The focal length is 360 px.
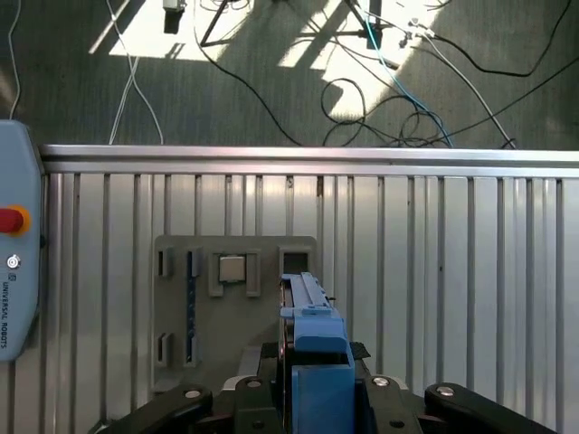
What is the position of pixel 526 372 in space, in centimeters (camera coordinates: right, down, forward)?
(31.8, 20.1, 47.0)

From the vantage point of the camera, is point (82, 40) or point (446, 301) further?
point (82, 40)

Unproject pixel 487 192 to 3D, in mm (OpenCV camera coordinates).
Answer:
(266, -39, 474)

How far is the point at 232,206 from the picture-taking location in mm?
471

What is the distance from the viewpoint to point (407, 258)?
472 mm

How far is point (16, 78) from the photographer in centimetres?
131.2

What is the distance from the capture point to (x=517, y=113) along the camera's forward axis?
1340 mm

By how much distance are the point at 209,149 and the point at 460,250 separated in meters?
0.356

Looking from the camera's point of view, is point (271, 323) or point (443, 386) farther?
point (271, 323)

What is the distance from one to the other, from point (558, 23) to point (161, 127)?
1544 mm

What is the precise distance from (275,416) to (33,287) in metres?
0.461

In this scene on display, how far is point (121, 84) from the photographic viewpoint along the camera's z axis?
4.307 feet

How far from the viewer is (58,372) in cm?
46.4

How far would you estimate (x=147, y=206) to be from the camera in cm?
46.9

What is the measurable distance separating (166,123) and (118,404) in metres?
1.063

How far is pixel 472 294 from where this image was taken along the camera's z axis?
0.471 metres

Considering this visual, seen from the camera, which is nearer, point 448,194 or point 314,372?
point 314,372
